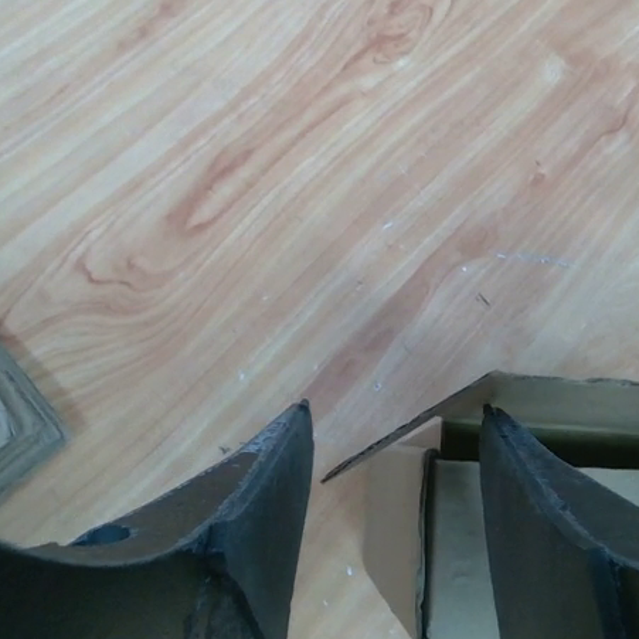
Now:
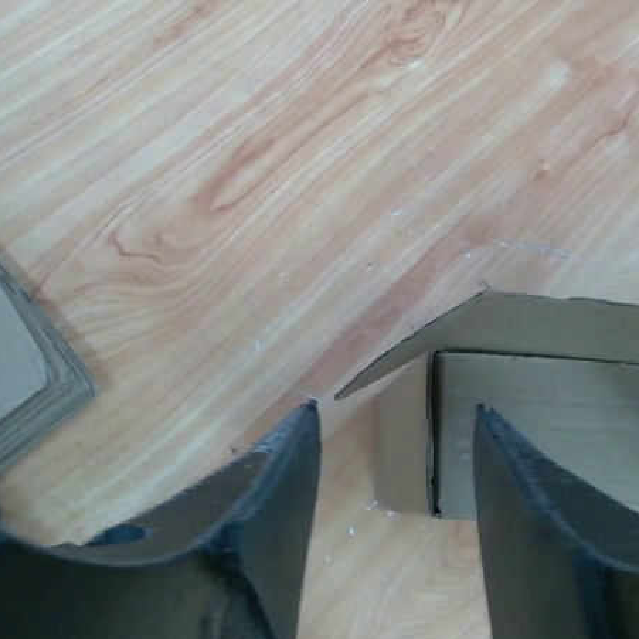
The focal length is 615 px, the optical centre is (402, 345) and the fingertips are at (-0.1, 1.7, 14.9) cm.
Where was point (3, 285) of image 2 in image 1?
out of view
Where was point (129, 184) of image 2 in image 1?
[97, 204]
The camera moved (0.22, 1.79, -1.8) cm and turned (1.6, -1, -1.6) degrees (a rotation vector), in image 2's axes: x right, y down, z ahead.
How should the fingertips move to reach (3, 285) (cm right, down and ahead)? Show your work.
Same point in image 1: out of view, so can't triangulate
Estimated depth ≈ 22.6 cm
Right of the camera = (x - centre x) × depth / focal length = (3 - 402) × 22.6 / 615 = -14.7 cm
Down from the camera = (y - centre y) × depth / focal length = (285 - 345) × 22.6 / 615 = -2.2 cm
Offset = (right, down, depth) - fingertips = (-14.7, -2.2, 22.6) - (-0.1, 1.7, 14.9) = (-14.6, -3.9, 7.7) cm
Between the fingers? no
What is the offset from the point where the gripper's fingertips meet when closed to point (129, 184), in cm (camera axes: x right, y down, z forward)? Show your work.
Same point in image 1: (97, 204)
Lens distortion: small
Without the rotation = (97, 204) rotated by (-1.6, 1, 1.6) degrees = (116, 215)
Shift in y = 215 - 184 = 31 px
Pixels from centre = 215 - 345 = -130 px
Depth = (focal length × move down - pixels from centre × move ahead) / shift = (615 × 1.79 - (-130) × (-1.8)) / 31 = (1100.85 - 234) / 31 = 866.85 / 31 = 28.0 cm
Right of the camera ≈ -12.5 cm
Down from the camera ≈ -7.4 cm
Offset = (right, down, depth) - fingertips = (-12.5, -7.4, 28.0) - (-0.1, 1.7, 14.9) = (-12.4, -9.1, 13.1) cm
Between the fingers? no
